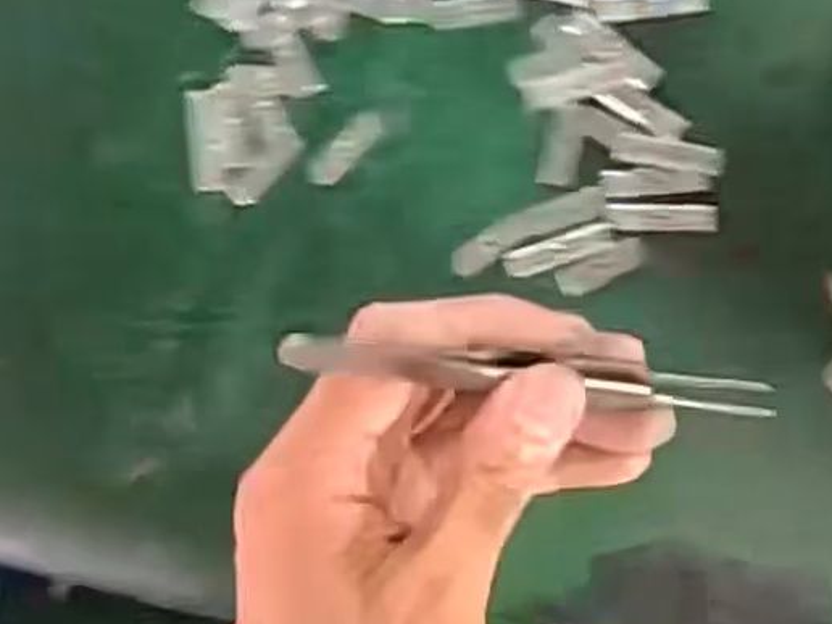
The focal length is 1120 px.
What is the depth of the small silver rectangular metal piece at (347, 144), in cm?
33.7
